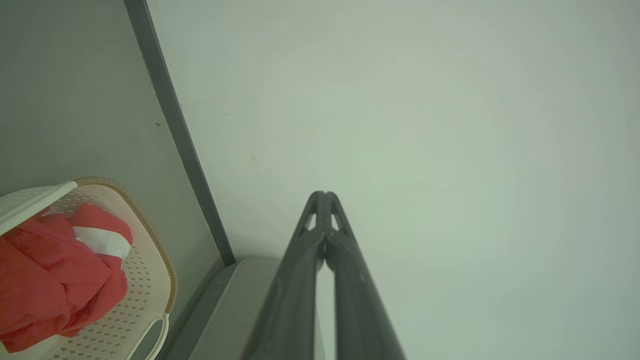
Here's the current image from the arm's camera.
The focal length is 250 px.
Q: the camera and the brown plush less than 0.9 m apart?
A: not in this picture
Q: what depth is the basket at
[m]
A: 0.409
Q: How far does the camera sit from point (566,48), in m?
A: 0.425
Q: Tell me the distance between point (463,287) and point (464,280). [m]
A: 0.032
